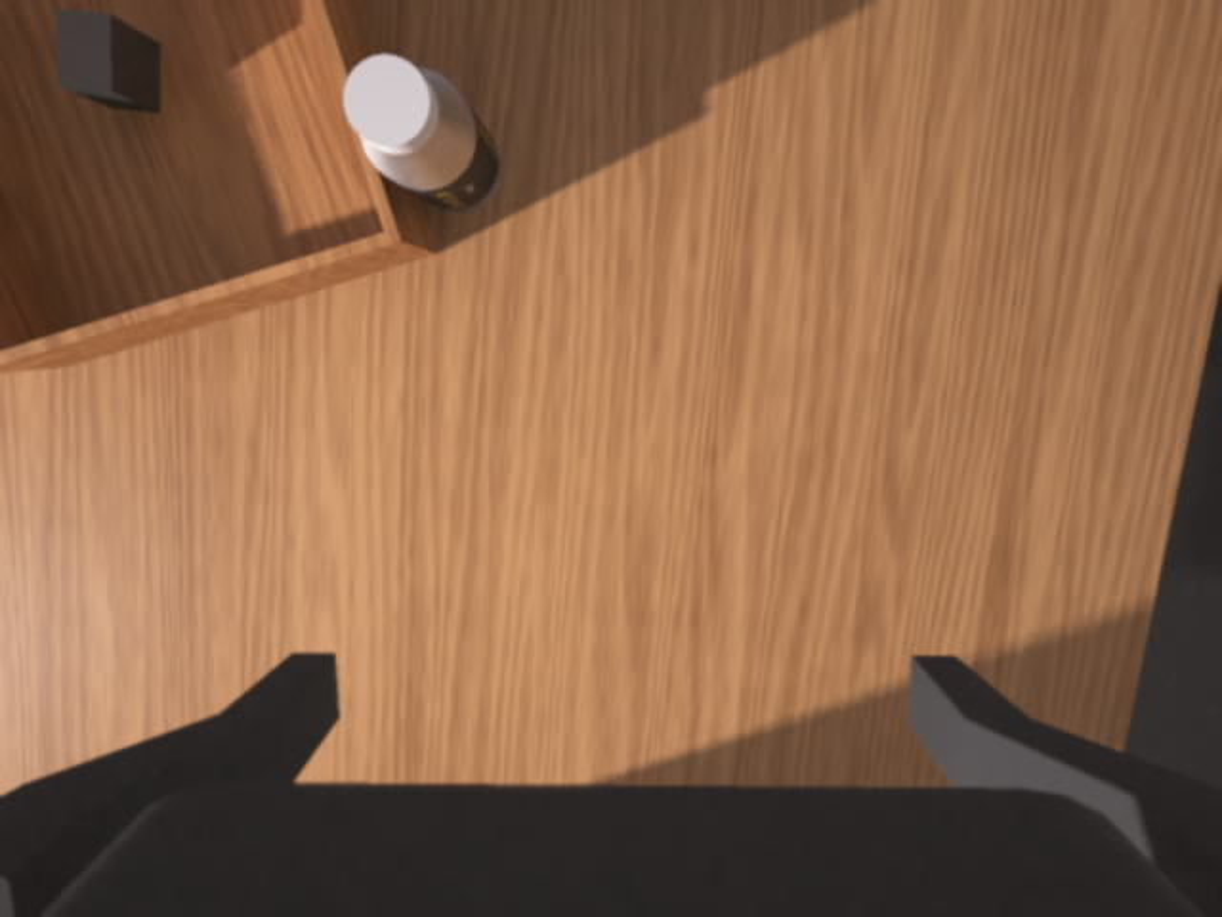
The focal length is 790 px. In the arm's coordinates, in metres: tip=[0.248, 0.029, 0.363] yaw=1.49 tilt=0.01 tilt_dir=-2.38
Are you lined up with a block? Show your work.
Block: at (107, 62)
Where the gripper would land: (625, 442)
Error right in the image ≈ -0.229 m
Error up in the image ≈ 0.176 m
Image right, in the arm's axes = (cos(yaw), sin(yaw)) = (cos(1.49), sin(1.49)) = (0.081, 0.997)
Image up, in the arm's axes = (-sin(yaw), cos(yaw)) = (-0.997, 0.081)
Move = error right * image right + error up * image up = -0.229 * (0.081, 0.997) + 0.176 * (-0.997, 0.081) = (-0.194, -0.214) m
Goal = tip + move = (0.248, 0.029) + (-0.194, -0.214) = (0.054, -0.185) m
Distance to move = sqrt((-0.194)^2 + (-0.214)^2) = 0.289 m
Lined up (within 0.02 m)? 0.289 >= 0.02, so no
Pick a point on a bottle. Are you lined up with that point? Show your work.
Bottle: at (422, 134)
Where the gripper would land: (625, 442)
Error right in the image ≈ -0.072 m
Error up in the image ≈ 0.128 m
Image right, in the arm's axes = (cos(yaw), sin(yaw)) = (cos(1.49), sin(1.49)) = (0.081, 0.997)
Image up, in the arm's axes = (-sin(yaw), cos(yaw)) = (-0.997, 0.081)
Move = error right * image right + error up * image up = -0.072 * (0.081, 0.997) + 0.128 * (-0.997, 0.081) = (-0.133, -0.061) m
Goal = tip + move = (0.248, 0.029) + (-0.133, -0.061) = (0.115, -0.032) m
Distance to move = sqrt((-0.133)^2 + (-0.061)^2) = 0.146 m
Lined up (within 0.02 m)? 0.146 >= 0.02, so no
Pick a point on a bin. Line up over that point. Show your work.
Bin: at (186, 178)
Where the gripper would land: (625, 442)
Error right in the image ≈ -0.218 m
Error up in the image ≈ 0.133 m
Image right, in the arm's axes = (cos(yaw), sin(yaw)) = (cos(1.49), sin(1.49)) = (0.081, 0.997)
Image up, in the arm's axes = (-sin(yaw), cos(yaw)) = (-0.997, 0.081)
Move = error right * image right + error up * image up = -0.218 * (0.081, 0.997) + 0.133 * (-0.997, 0.081) = (-0.150, -0.207) m
Goal = tip + move = (0.248, 0.029) + (-0.150, -0.207) = (0.098, -0.178) m
Distance to move = sqrt((-0.150)^2 + (-0.207)^2) = 0.256 m
Lined up already (within 0.02 m)? 0.256 >= 0.02, so no
